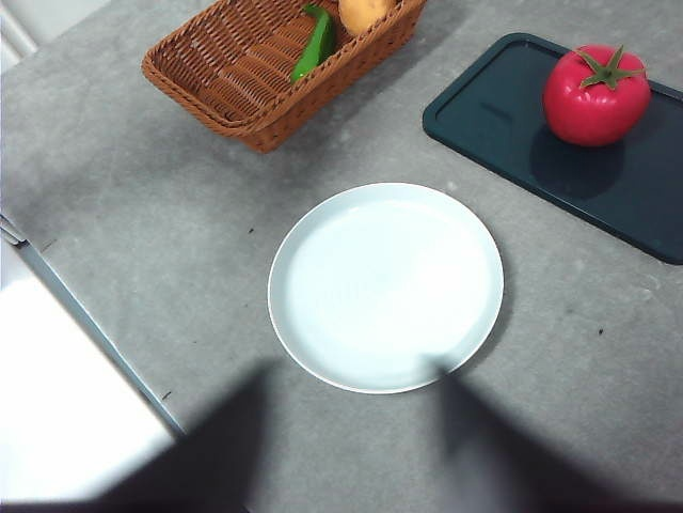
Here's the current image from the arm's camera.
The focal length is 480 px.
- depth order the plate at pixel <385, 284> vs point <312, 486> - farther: the plate at pixel <385, 284>
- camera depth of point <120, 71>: 61.7cm
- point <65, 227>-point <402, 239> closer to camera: point <402, 239>
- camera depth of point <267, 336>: 39.1cm
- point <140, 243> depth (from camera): 46.6cm
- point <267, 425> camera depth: 9.1cm
